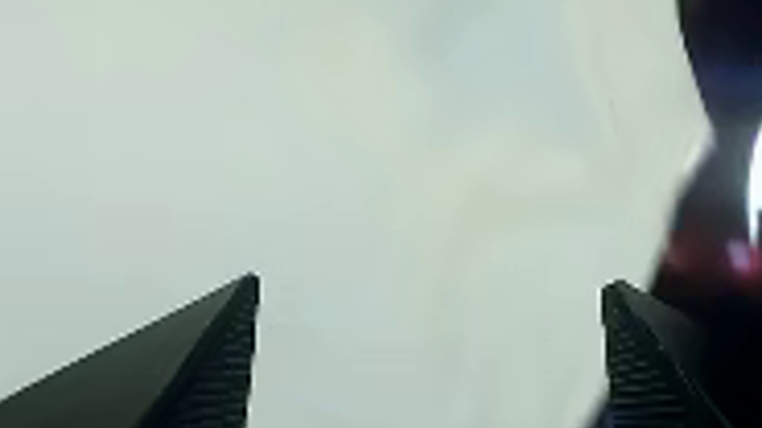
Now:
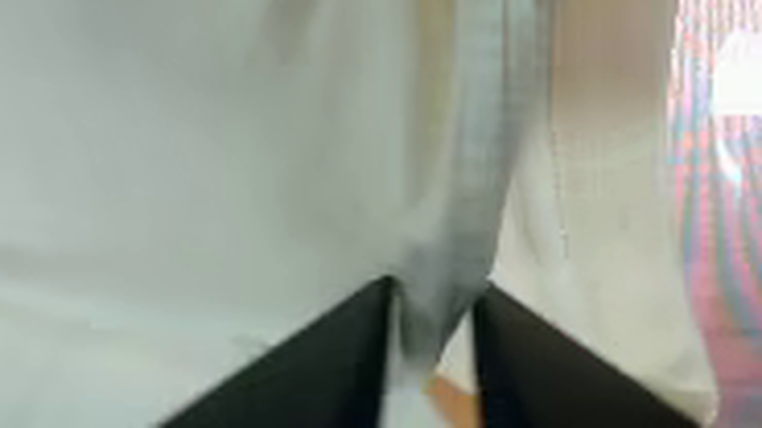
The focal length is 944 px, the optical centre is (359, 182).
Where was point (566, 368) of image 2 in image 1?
on the gripper
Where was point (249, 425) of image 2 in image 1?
on the gripper
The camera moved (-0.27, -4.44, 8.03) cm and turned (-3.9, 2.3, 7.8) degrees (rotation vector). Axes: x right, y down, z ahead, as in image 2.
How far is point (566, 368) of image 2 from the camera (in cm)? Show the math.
Same point in image 1: it moves with the camera, so can't triangulate
Estimated depth ≈ 13.1 cm
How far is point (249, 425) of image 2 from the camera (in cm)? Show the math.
Same point in image 1: it moves with the camera, so can't triangulate
Estimated depth ≈ 11.2 cm
